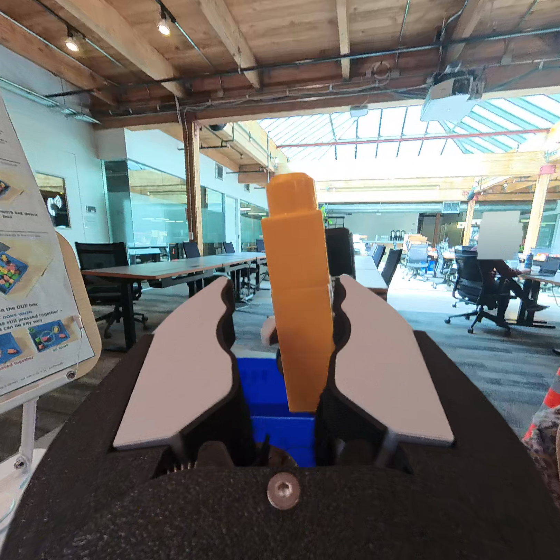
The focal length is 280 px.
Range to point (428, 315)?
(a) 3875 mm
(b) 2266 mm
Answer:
a
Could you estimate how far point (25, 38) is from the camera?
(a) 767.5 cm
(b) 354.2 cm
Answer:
b
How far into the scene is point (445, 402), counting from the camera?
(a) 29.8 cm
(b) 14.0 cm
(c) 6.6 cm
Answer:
c
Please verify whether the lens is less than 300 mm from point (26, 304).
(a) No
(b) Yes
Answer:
a
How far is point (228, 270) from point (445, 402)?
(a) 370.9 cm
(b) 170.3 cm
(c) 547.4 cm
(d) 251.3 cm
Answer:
a
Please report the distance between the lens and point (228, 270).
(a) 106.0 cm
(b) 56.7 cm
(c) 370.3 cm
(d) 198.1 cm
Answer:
c
